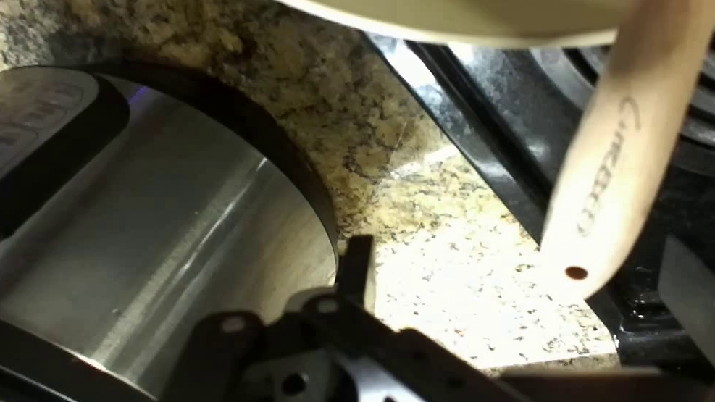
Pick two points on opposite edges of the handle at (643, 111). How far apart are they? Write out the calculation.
Physical size ~ 1.8 cm
Edges: (594, 93), (681, 126)
Apparent size = sqrt((681 - 594)**2 + (126 - 93)**2) = 93 px
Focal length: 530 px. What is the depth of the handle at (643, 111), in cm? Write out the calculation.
Depth = focal length * physical size / apparent size = 530 * 1.8 / 93 = 10.3 cm
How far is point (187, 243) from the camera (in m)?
0.255
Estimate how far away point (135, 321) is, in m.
0.226
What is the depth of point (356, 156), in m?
0.344
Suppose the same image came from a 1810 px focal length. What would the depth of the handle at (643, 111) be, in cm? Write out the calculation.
Depth = focal length * physical size / apparent size = 1810 * 1.8 / 93 = 35.0 cm
